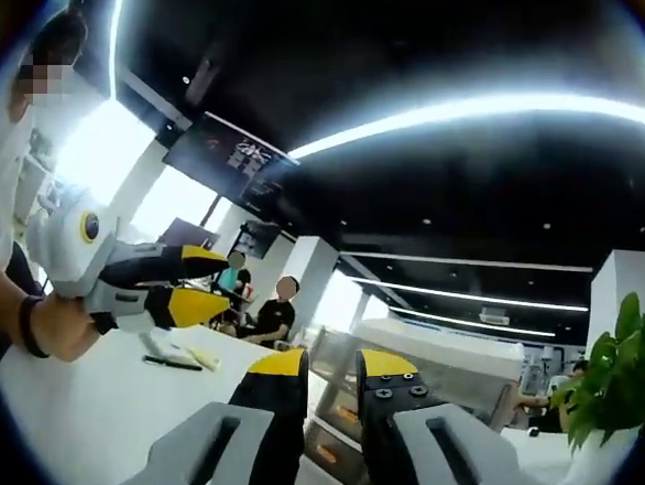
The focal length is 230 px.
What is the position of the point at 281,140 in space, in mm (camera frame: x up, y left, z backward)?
(1365, 563, -2881)

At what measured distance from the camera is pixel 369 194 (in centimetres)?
308.1

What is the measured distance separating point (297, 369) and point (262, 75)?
2808 mm

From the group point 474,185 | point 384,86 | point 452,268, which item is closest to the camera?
point 384,86

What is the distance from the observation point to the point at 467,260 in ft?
10.36

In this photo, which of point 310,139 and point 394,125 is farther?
point 310,139

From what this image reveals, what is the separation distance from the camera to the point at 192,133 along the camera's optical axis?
2.993 ft

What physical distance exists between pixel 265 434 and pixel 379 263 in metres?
4.83

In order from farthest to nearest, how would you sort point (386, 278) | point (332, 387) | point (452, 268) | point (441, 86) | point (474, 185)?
point (386, 278)
point (452, 268)
point (474, 185)
point (441, 86)
point (332, 387)

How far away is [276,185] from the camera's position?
3.409 ft

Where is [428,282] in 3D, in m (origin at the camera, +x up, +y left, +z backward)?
(-0.819, -2.150, -4.329)

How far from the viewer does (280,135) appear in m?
2.80

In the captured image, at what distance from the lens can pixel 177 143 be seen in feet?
2.87

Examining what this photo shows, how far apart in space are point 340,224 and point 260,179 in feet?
10.15

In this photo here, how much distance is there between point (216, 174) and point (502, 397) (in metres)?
1.12

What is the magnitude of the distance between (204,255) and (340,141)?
2214 mm

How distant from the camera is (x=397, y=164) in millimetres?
2439

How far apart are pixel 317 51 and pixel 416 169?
163.4 cm

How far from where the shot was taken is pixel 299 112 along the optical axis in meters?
2.36

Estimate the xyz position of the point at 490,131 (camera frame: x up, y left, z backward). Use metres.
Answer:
(1.010, -1.505, -1.518)

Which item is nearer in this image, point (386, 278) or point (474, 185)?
point (474, 185)

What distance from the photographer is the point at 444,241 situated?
10.234ft

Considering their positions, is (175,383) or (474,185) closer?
(175,383)
